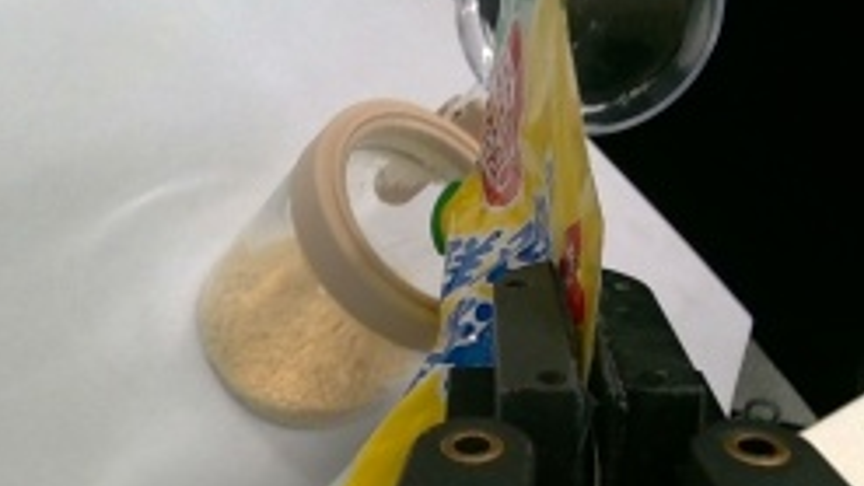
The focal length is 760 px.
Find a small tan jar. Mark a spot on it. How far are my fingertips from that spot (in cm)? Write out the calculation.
Where the fingertips would meet: at (557, 332), depth ≈ 11.2 cm
Small tan jar: at (316, 309), depth ≈ 22.1 cm
Forward = object depth - fingertip depth = 22.1 - 11.2 = 10.9 cm
Right of the fingertips ≈ -6.0 cm
Down from the fingertips ≈ -0.5 cm
Distance = sqrt(forward^2 + right^2 + down^2) = sqrt(10.9^2 + (-6.0)^2 + (-0.5)^2) = 12.5 cm
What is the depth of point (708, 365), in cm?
45.9
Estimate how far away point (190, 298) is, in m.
0.272
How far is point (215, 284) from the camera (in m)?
0.275
